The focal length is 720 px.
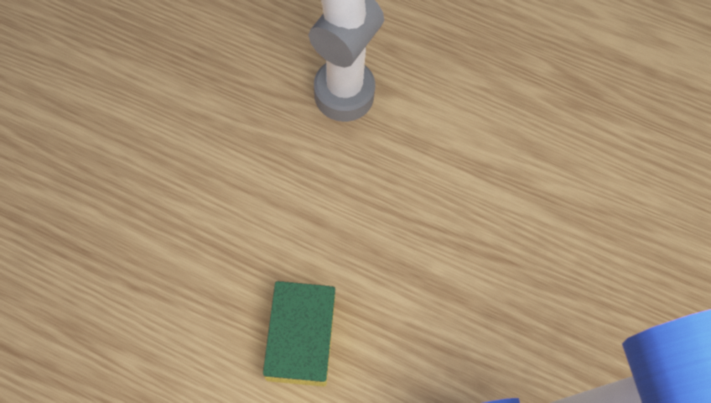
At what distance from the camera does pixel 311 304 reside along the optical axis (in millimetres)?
778

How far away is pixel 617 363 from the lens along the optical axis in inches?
31.63

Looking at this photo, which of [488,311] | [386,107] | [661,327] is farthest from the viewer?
[386,107]

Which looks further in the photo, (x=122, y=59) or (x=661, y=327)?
(x=122, y=59)

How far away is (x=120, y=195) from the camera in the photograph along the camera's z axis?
0.862 m

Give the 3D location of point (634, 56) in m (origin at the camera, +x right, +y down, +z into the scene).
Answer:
(0.375, -0.194, 0.964)

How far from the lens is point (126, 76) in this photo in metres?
0.925

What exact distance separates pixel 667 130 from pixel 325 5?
482 millimetres

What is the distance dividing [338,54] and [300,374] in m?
0.344

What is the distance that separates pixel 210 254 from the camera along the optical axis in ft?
2.745

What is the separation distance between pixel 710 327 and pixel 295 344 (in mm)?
466

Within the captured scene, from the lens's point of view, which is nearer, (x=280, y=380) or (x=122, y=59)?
(x=280, y=380)

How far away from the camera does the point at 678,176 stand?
0.896 m

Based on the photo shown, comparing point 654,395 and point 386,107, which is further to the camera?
point 386,107

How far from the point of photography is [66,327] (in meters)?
0.799

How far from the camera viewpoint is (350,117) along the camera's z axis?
2.942 feet

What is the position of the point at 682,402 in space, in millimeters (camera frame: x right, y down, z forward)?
(174, 107, 381)

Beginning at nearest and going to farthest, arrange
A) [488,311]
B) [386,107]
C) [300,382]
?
[300,382]
[488,311]
[386,107]

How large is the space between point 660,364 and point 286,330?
1.466 ft

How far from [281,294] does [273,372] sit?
0.084m

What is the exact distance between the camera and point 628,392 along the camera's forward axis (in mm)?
447

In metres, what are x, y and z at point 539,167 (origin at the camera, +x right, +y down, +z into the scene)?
(0.230, -0.042, 0.895)

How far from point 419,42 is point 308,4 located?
0.162 metres
